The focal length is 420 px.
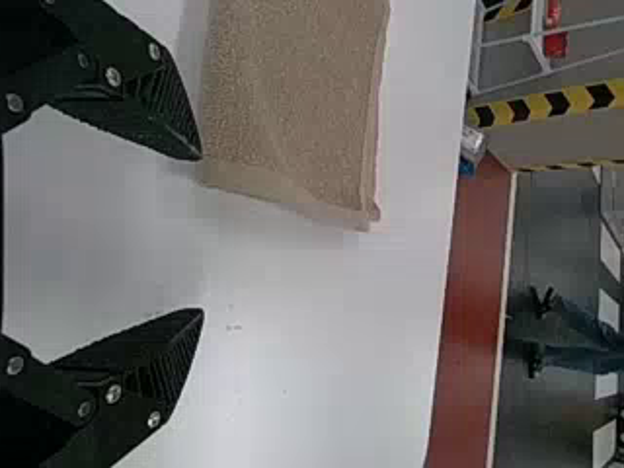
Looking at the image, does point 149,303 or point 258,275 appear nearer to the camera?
point 149,303

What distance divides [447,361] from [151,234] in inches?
87.58

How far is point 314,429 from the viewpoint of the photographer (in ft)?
1.041

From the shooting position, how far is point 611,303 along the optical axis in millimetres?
6273

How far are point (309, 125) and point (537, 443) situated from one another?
13.431 feet

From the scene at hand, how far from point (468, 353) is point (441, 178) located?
7.291ft

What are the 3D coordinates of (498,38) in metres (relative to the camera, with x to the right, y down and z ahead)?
(1.051, -1.109, 2.273)

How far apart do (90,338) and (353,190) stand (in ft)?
0.635

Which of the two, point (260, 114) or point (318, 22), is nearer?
point (260, 114)

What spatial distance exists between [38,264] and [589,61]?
2.311 meters

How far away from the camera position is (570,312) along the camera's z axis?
3688 mm

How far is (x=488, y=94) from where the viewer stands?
2.228 m

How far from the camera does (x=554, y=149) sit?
7.823 feet

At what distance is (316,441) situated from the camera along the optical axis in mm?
318

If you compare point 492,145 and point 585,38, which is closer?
point 585,38

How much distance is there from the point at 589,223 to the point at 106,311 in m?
6.106

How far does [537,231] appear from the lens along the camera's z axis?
338.1 centimetres

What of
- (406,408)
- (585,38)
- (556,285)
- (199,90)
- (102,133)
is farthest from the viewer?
(556,285)

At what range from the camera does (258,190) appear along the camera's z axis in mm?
265

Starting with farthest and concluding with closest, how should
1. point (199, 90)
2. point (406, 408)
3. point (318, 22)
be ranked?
point (406, 408) → point (318, 22) → point (199, 90)

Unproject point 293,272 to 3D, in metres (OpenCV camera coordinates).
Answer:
(-0.012, 0.027, 0.304)

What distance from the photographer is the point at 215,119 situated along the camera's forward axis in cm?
25.1

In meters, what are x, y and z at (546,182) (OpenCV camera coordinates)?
(2.125, -0.469, 3.611)
